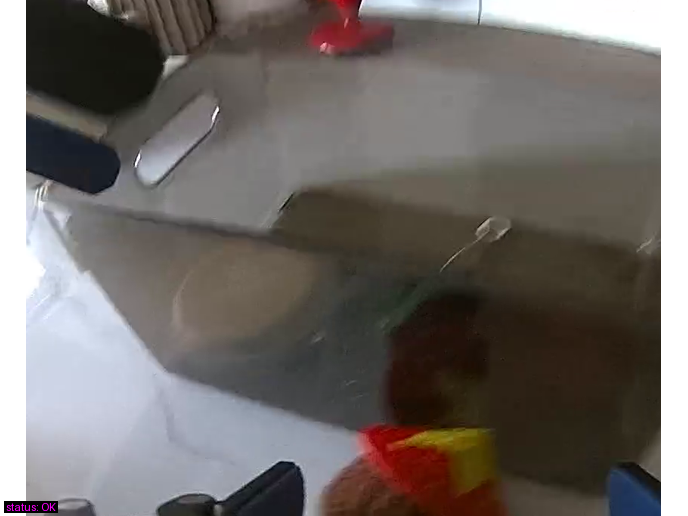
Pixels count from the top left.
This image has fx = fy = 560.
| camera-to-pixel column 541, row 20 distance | 1.536 meters |
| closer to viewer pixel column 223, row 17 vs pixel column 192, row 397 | pixel column 192, row 397 |
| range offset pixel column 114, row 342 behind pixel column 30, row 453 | 0.043 meters |
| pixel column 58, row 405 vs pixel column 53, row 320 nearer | pixel column 58, row 405 |
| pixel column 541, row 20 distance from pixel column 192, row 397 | 1.651 meters |
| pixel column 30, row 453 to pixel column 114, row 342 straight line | 0.073 meters |
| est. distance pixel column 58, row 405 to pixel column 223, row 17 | 1.870 meters |
